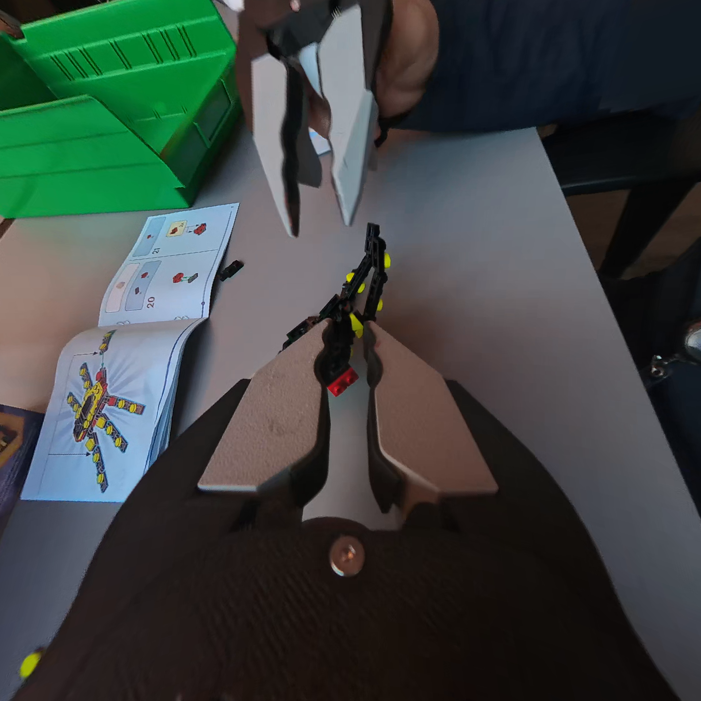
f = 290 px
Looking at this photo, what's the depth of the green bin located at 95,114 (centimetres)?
The green bin located at 95,114 is at a depth of 21.6 cm.

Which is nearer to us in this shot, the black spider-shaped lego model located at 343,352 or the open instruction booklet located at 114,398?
Checking the black spider-shaped lego model located at 343,352 against the open instruction booklet located at 114,398, the one with less depth is the black spider-shaped lego model.

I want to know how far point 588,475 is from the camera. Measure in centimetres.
Measured from the camera, point 588,475 is 14.3 cm away.

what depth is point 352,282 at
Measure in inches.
In this image, the depth of point 352,282 is roughly 6.4 in.

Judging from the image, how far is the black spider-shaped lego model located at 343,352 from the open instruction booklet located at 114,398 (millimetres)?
The Euclidean distance from the black spider-shaped lego model located at 343,352 to the open instruction booklet located at 114,398 measures 160 mm.

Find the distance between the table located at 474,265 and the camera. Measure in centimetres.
The distance from the camera to the table located at 474,265 is 20.8 cm.

